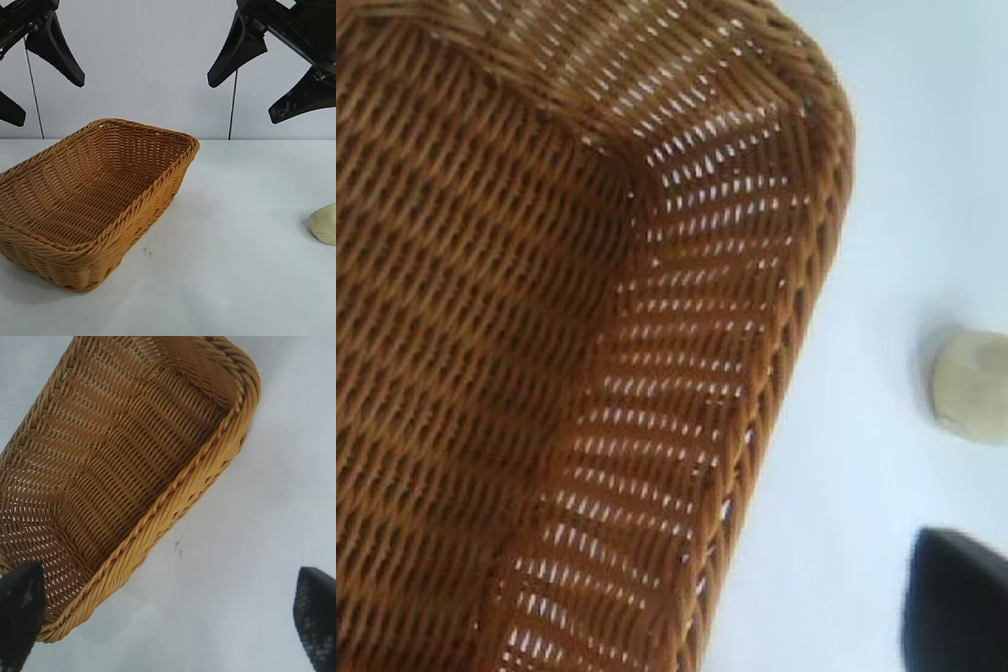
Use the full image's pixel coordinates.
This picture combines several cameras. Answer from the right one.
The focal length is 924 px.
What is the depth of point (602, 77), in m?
0.319
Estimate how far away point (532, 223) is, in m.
0.327
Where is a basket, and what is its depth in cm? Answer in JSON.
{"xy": [789, 321], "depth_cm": 29.2}
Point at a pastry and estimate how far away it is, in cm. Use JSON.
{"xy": [987, 381], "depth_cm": 48.0}
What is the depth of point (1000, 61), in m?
0.525
